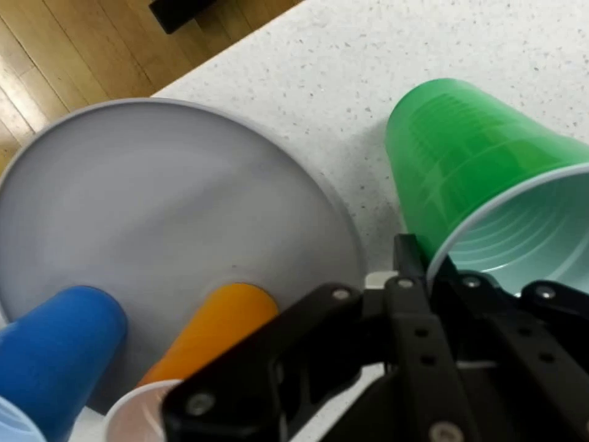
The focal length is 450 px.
> Depth reading at point column 245, row 212?
313 millimetres
> Does the gap between the lens and point column 545, row 269 exceed 140 millimetres? (yes/no)
Yes
> What's the depth of point column 177, row 132 in this frame?
300 millimetres
> How far is point column 561, row 197 from where the picture was taken?
184 millimetres
> Please determine whether point column 94, row 31 is closer to the camera than point column 155, row 226. (yes/no)
No
> Any idea how far point column 561, row 197 is from point column 177, row 132?
228 millimetres
> Taking depth into account, what's the distance between point column 94, row 31 and point column 142, row 156?
1031 millimetres
